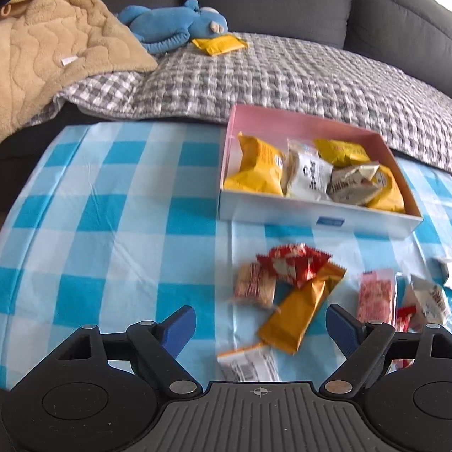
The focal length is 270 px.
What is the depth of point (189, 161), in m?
0.337
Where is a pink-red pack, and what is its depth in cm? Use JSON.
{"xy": [375, 299], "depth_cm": 22.7}
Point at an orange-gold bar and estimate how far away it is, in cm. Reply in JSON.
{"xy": [304, 309], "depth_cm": 23.6}
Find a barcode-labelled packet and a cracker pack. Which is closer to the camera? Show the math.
Barcode-labelled packet: pixel (249, 362), depth ~ 20.9 cm
Cracker pack: pixel (256, 288), depth ~ 23.5 cm
Comparison: 20.9 < 23.5
Closer: barcode-labelled packet
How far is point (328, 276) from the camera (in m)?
0.253
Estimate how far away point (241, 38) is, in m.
0.576
